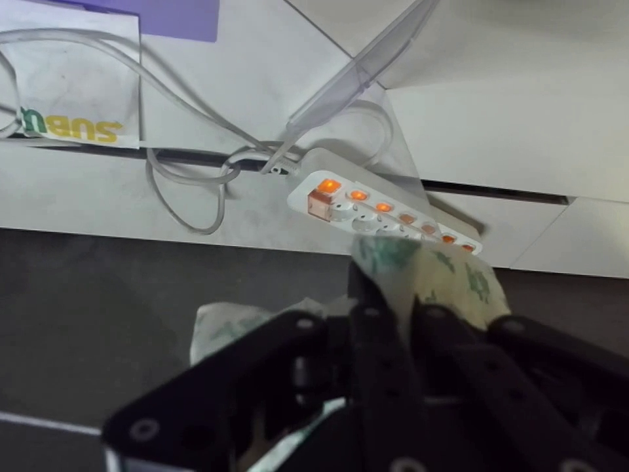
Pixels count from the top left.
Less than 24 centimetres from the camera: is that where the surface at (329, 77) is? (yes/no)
no
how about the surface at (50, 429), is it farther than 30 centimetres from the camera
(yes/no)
yes
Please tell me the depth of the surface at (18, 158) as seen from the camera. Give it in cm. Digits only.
55.3
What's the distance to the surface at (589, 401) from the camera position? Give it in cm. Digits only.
10.9
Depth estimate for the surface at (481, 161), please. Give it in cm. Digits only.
63.1
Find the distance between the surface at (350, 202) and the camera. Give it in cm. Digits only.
58.9
